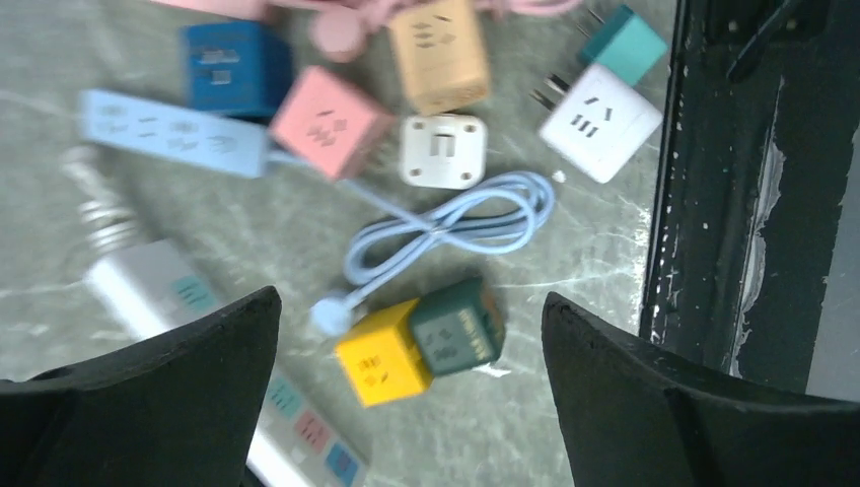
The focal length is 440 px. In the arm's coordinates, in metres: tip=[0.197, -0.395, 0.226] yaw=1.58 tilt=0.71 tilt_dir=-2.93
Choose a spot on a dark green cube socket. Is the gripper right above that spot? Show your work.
Dark green cube socket: pixel (455, 319)
Spot straight below the gripper: (467, 218)
Gap right in the picture ≈ -0.002 m
Gap up in the picture ≈ -0.068 m
Picture right, in the arm's axes = (cos(yaw), sin(yaw)) = (cos(1.58), sin(1.58)) = (-0.009, 1.000)
Picture up, in the arm's axes = (-sin(yaw), cos(yaw)) = (-1.000, -0.009)
Move = gap right × picture right + gap up × picture up = -0.002 × (-0.009, 1.000) + (-0.068) × (-1.000, -0.009) = (0.068, -0.001) m
New position = tip + move = (0.197, -0.395) + (0.068, -0.001) = (0.265, -0.396) m
Distance to move = √(0.068² + (-0.001)²) = 0.068 m
Lined up (within 0.02 m)? 0.068 ≥ 0.02, so no
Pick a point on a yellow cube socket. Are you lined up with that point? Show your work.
Yellow cube socket: pixel (377, 352)
Spot straight below the gripper: (467, 218)
Gap right in the picture ≈ -0.061 m
Gap up in the picture ≈ -0.098 m
Picture right, in the arm's axes = (cos(yaw), sin(yaw)) = (cos(1.58), sin(1.58)) = (-0.009, 1.000)
Picture up, in the arm's axes = (-sin(yaw), cos(yaw)) = (-1.000, -0.009)
Move = gap right × picture right + gap up × picture up = -0.061 × (-0.009, 1.000) + (-0.098) × (-1.000, -0.009) = (0.099, -0.060) m
New position = tip + move = (0.197, -0.395) + (0.099, -0.060) = (0.296, -0.455) m
Distance to move = √(0.099² + (-0.060)²) = 0.116 m
Lined up (within 0.02 m)? 0.116 ≥ 0.02, so no
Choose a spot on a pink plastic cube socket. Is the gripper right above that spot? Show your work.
Pink plastic cube socket: pixel (333, 122)
Spot straight below the gripper: (467, 218)
Gap right in the picture ≈ -0.090 m
Gap up in the picture ≈ 0.072 m
Picture right, in the arm's axes = (cos(yaw), sin(yaw)) = (cos(1.58), sin(1.58)) = (-0.009, 1.000)
Picture up, in the arm's axes = (-sin(yaw), cos(yaw)) = (-1.000, -0.009)
Move = gap right × picture right + gap up × picture up = -0.090 × (-0.009, 1.000) + 0.072 × (-1.000, -0.009) = (-0.071, -0.091) m
New position = tip + move = (0.197, -0.395) + (-0.071, -0.091) = (0.126, -0.486) m
Distance to move = √((-0.071)² + (-0.091)²) = 0.115 m
Lined up (within 0.02 m)? 0.115 ≥ 0.02, so no
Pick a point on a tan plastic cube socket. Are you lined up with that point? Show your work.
Tan plastic cube socket: pixel (437, 41)
Spot straight below the gripper: (467, 218)
Gap right in the picture ≈ -0.017 m
Gap up in the picture ≈ 0.122 m
Picture right, in the arm's axes = (cos(yaw), sin(yaw)) = (cos(1.58), sin(1.58)) = (-0.009, 1.000)
Picture up, in the arm's axes = (-sin(yaw), cos(yaw)) = (-1.000, -0.009)
Move = gap right × picture right + gap up × picture up = -0.017 × (-0.009, 1.000) + 0.122 × (-1.000, -0.009) = (-0.122, -0.018) m
New position = tip + move = (0.197, -0.395) + (-0.122, -0.018) = (0.075, -0.413) m
Distance to move = √((-0.122)² + (-0.018)²) = 0.123 m
Lined up (within 0.02 m)? 0.123 ≥ 0.02, so no
